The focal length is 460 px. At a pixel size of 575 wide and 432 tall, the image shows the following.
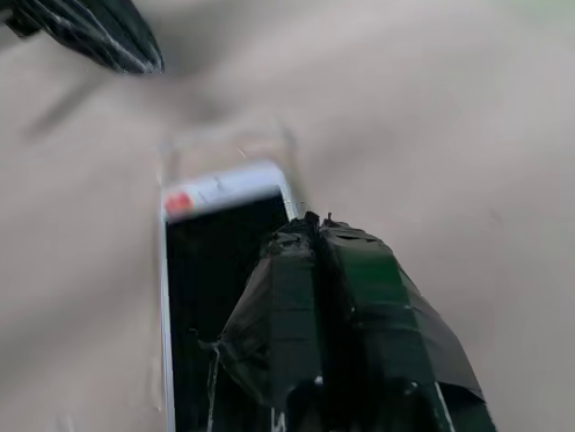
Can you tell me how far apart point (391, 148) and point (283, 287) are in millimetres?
146

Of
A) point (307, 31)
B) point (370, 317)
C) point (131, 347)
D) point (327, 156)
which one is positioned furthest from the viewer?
point (307, 31)

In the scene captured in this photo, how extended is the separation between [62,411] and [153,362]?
35mm

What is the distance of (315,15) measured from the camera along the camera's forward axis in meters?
0.253

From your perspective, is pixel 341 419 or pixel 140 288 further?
pixel 140 288

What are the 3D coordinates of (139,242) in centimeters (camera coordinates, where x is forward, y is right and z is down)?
(19.1, -6.2, 1.1)

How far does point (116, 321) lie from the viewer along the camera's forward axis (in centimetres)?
17.4

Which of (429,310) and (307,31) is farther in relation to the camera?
(307,31)

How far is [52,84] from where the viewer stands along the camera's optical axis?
0.240m

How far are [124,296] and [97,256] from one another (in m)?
0.023

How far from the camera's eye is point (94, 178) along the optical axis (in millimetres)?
209

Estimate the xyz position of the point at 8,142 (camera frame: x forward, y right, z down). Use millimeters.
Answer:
(221, -139, -37)

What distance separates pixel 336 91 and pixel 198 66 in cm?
7.5

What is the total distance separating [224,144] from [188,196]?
0.111ft

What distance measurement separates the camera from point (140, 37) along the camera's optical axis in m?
0.182

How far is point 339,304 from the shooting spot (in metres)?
0.068

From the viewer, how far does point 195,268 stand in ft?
0.578

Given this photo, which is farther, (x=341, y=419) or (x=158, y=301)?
(x=158, y=301)

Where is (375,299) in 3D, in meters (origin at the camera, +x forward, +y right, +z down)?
(0.066, 0.012, 0.012)

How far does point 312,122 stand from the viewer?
0.701 feet

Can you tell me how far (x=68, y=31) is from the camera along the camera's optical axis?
0.602ft

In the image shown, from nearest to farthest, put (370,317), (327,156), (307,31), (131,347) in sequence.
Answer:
(370,317) < (131,347) < (327,156) < (307,31)

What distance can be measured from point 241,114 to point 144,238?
76 millimetres
